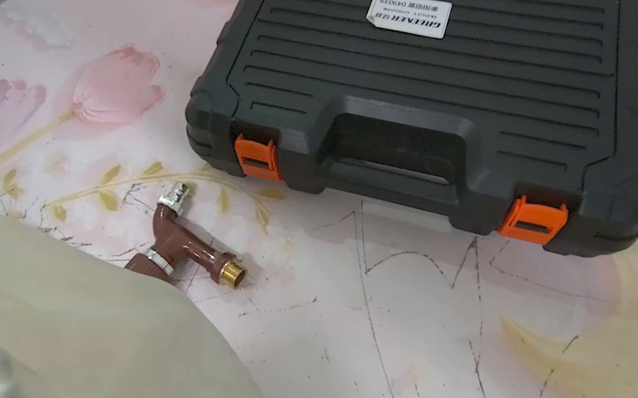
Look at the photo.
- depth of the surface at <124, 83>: 48.5cm.
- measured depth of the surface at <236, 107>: 35.1cm.
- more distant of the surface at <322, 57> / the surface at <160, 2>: The surface at <160, 2>.
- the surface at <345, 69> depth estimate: 36.3cm.
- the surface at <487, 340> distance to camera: 32.7cm.
